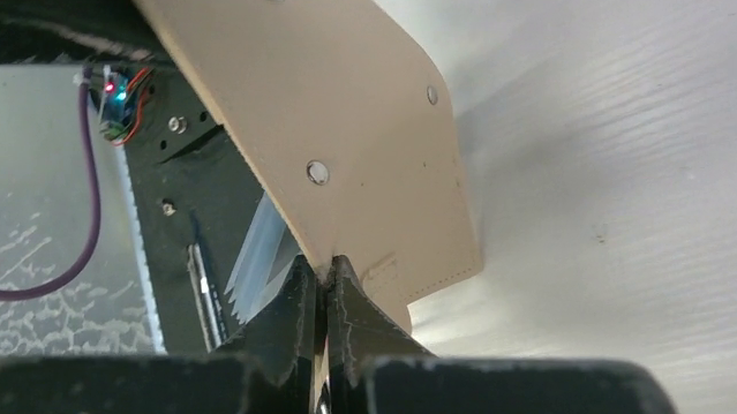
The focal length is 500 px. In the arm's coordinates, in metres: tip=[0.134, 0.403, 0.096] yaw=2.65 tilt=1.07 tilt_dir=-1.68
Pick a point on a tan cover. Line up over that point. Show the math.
Tan cover: at (308, 73)
Spot straight below the gripper: (435, 256)
Offset right in the picture ≈ 0.006 m, ignoring height (the point only appears left of the landing spot because of the viewpoint)
Offset up in the picture ≈ 0.053 m
Picture right, in the arm's axes = (cos(yaw), sin(yaw)) = (cos(2.65), sin(2.65)) = (-0.882, 0.472)
Picture up, in the arm's axes = (-sin(yaw), cos(yaw)) = (-0.472, -0.882)
Move = offset right * picture right + offset up * picture up = 0.006 * (-0.882, 0.472) + 0.053 * (-0.472, -0.882) = (-0.030, -0.044) m
New position = tip + move = (0.134, 0.403) + (-0.030, -0.044) = (0.104, 0.359) m
Length of the move = sqrt((-0.030)^2 + (-0.044)^2) = 0.053 m
Lined up to begin with (within 0.02 m)? 0.053 >= 0.02, so no
